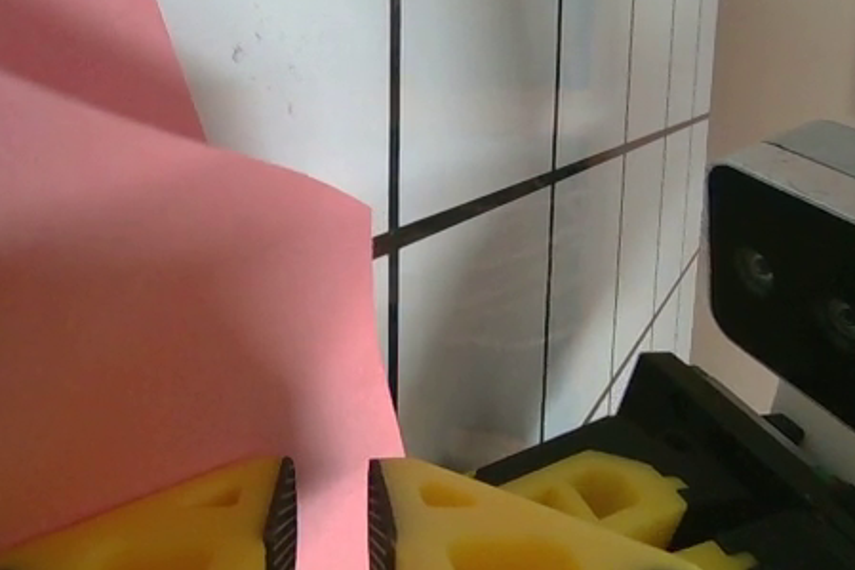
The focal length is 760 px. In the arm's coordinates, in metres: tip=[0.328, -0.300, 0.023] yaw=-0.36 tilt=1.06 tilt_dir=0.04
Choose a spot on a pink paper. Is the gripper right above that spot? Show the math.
Pink paper: at (12, 307)
Where the gripper would land: (301, 481)
Error right in the image ≈ -0.039 m
Error up in the image ≈ 0.030 m
Image right, in the arm's axes = (cos(yaw), sin(yaw)) = (cos(-0.36), sin(-0.36)) = (0.936, -0.352)
Image up, in the arm's axes = (-sin(yaw), cos(yaw)) = (0.352, 0.936)
Move = error right · image right + error up · image up = -0.039 · (0.936, -0.352) + 0.030 · (0.352, 0.936) = (-0.026, 0.042) m
Goal = tip + move = (0.328, -0.300) + (-0.026, 0.042) = (0.302, -0.258) m
Distance to move = √((-0.026)² + 0.042²) = 0.049 m
Lined up (within 0.02 m)? 0.049 ≥ 0.02, so no
